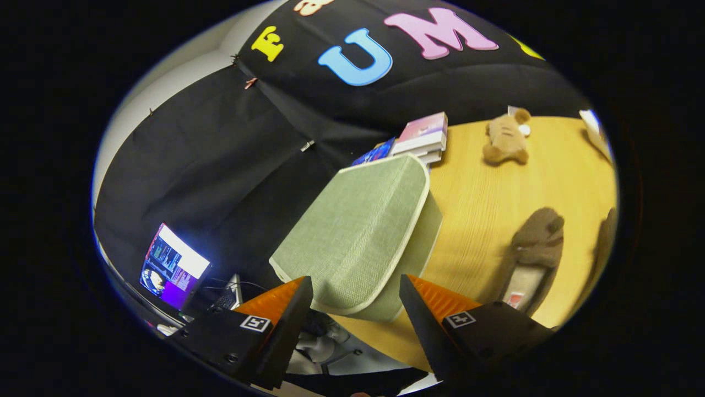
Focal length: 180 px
In camera coordinates, pixel column 435, row 300 has a depth of 9.3 centimetres.
In camera coordinates, pixel column 325, row 73 has a depth of 66.8 centimetres.
In camera coordinates, pixel column 258, row 119 has a depth of 87.4 centimetres.
In camera coordinates, pixel column 319, row 239 has a depth of 25.8 centimetres.
In camera coordinates, pixel column 353, row 287 has a depth of 17.2 centimetres.
In camera coordinates, pixel column 320, row 177 has a depth of 111.0 centimetres.
In this image, the depth of pixel column 370, row 167 is roughly 32.4 centimetres.
